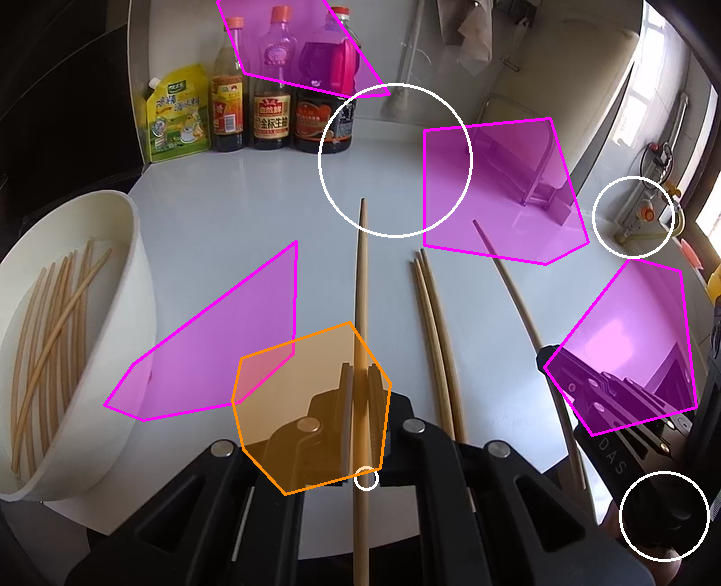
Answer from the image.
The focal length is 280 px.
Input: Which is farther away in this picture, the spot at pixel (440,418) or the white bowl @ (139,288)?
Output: The spot at pixel (440,418).
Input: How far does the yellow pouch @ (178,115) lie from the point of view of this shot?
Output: 0.323 m.
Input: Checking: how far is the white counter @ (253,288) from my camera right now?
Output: 0.221 m.
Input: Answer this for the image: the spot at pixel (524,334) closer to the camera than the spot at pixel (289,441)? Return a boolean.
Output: False
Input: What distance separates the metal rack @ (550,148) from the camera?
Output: 0.317 m.
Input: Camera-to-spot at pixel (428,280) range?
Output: 0.252 m.
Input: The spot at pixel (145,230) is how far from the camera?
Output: 0.247 m.
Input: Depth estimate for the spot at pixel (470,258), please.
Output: 0.288 m.
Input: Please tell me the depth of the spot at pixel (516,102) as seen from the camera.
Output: 0.354 m.
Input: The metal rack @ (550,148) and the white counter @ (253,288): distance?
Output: 0.476 m.
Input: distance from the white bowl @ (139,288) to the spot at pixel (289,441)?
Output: 0.140 m.
